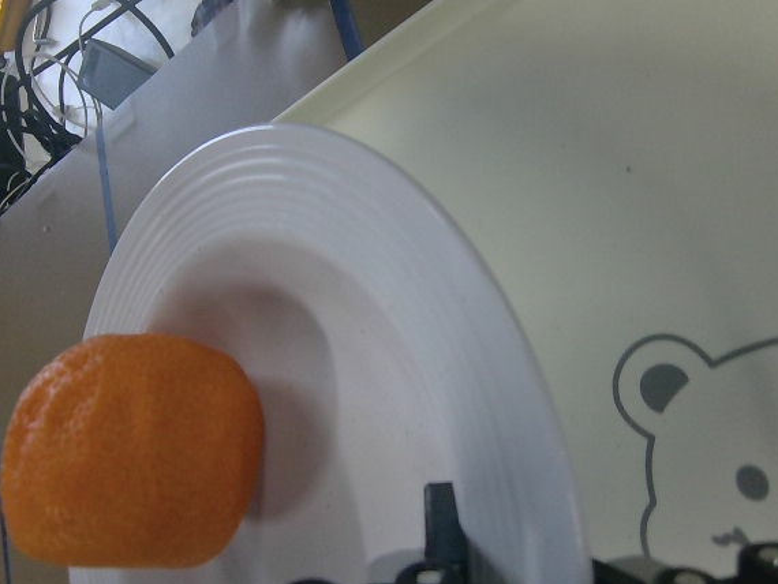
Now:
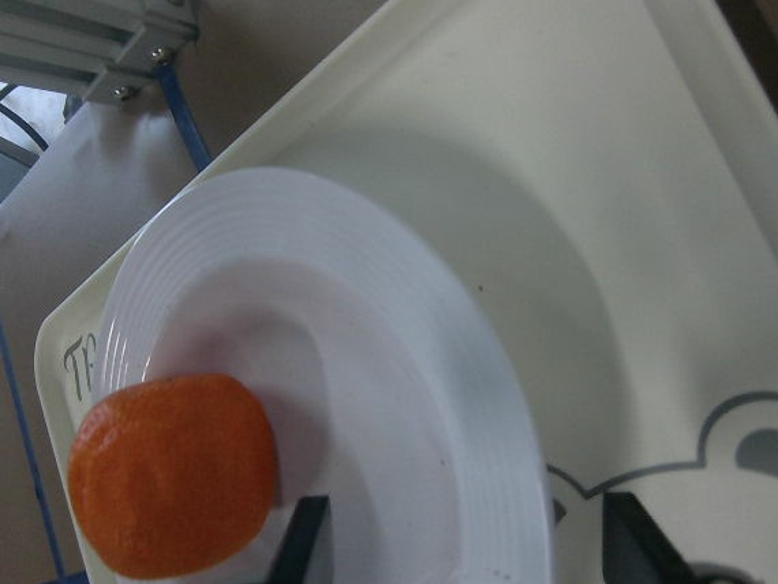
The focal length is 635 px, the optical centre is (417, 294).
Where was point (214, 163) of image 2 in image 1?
[372, 48]
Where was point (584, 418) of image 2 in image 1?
[719, 290]
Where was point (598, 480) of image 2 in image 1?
[724, 350]
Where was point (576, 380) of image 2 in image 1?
[716, 254]
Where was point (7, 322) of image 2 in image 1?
[121, 203]
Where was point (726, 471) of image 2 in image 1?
out of view
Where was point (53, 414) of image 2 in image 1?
hidden
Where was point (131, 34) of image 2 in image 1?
out of view
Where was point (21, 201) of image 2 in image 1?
[155, 88]
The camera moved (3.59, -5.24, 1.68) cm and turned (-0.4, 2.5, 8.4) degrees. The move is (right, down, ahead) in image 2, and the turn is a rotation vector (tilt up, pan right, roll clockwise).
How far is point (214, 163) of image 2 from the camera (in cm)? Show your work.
Same point in image 1: (372, 48)
Lens distortion: small
With the camera's turn undone = (372, 48) rotated by (0.4, -2.5, -8.4) degrees = (308, 53)
Disparity in y = 53 - 163 = -110 px
Pixels from centre = 53 - 294 = -241 px
Depth = (focal length · move down - pixels from centre · move ahead) / disparity = (635 · (-5.24) - (-241) · 1.68) / (-110) = (-3327.4 - (-404.88)) / (-110) = -2922.52 / (-110) = 26.6 cm
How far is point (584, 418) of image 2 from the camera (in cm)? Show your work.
Same point in image 1: (719, 290)
Lens distortion: small
With the camera's turn undone = (719, 290) rotated by (0.4, -2.5, -8.4) degrees = (682, 244)
Disparity in y = 244 - 418 = -174 px
Pixels from centre = 244 - 294 = -50 px
Depth = (focal length · move down - pixels from centre · move ahead) / disparity = (635 · (-5.24) - (-50) · 1.68) / (-174) = (-3327.4 - (-84)) / (-174) = -3243.4 / (-174) = 18.6 cm
